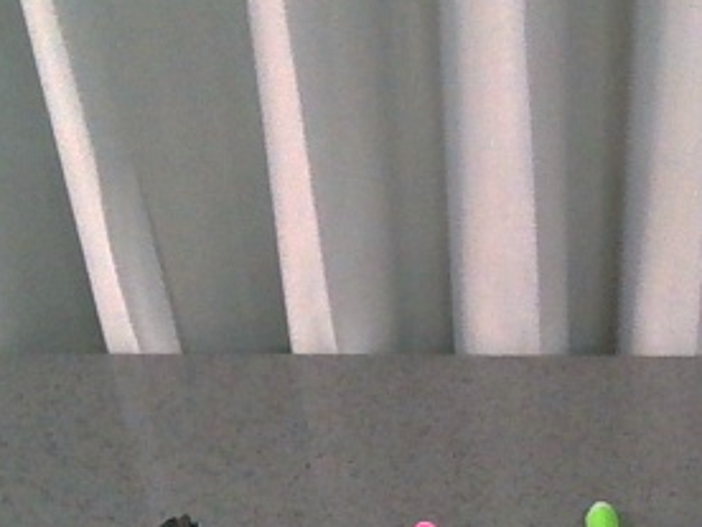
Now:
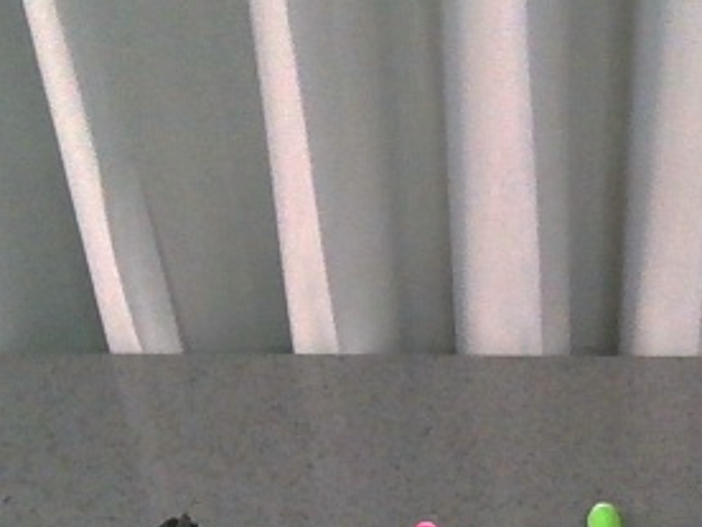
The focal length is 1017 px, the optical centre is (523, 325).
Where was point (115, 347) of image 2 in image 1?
[113, 347]
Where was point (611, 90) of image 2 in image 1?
[609, 90]
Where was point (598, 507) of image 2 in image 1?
[597, 507]
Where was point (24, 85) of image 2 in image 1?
[22, 86]
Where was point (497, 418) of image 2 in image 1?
[495, 418]
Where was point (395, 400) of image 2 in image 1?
[393, 400]
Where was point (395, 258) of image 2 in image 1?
[393, 258]
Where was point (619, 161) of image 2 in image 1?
[617, 161]
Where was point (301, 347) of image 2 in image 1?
[299, 347]
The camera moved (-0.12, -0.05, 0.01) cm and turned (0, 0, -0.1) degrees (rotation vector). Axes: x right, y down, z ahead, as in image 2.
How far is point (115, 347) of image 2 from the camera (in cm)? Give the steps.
Same point in image 1: (113, 347)
Lens distortion: small
With the camera's turn undone = (113, 347) rotated by (0, 0, 0.1) degrees = (113, 346)
Parallax in x = 113 - 115 = -2 px, too small to triangulate
Estimated depth: about 68.1 cm
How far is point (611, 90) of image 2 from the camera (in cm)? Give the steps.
Same point in image 1: (609, 90)
Lens distortion: small
With the camera's turn undone = (609, 90) rotated by (0, 0, 0.1) degrees = (609, 90)
Parallax in x = 609 - 611 = -2 px, too small to triangulate
Estimated depth: about 62.5 cm
